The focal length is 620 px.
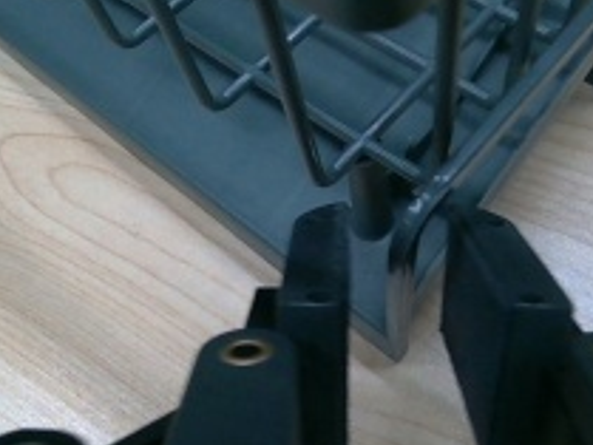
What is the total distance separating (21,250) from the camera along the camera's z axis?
0.164 m

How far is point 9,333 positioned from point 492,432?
12.2 centimetres

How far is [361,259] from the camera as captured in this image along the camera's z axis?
121mm

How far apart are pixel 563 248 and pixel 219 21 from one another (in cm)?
10.8

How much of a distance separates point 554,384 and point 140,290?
0.350 feet

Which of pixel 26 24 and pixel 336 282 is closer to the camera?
pixel 336 282

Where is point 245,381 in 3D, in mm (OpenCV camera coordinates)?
(-5, 17, 65)

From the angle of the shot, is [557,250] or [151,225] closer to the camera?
[557,250]

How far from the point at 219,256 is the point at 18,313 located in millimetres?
51

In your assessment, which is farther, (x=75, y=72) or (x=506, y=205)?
(x=75, y=72)

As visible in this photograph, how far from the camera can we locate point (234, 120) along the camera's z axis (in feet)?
0.488

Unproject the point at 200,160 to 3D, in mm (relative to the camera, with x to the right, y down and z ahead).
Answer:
(-22, -14, 146)

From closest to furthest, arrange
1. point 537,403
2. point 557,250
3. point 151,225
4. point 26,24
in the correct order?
1. point 537,403
2. point 557,250
3. point 151,225
4. point 26,24

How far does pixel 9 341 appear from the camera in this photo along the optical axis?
15.3 cm

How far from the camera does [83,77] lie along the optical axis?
0.559 ft

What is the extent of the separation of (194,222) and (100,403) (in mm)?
48

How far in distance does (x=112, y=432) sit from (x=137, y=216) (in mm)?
54

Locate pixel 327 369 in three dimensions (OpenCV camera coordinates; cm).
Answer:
(0.4, 1.8, 7.4)

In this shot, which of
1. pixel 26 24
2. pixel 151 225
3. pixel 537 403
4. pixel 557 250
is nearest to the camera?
pixel 537 403

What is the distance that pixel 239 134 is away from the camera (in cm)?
14.6

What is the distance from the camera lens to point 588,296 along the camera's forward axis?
132 millimetres

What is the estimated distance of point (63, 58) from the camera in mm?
175

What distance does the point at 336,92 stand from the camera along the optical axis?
0.148 metres
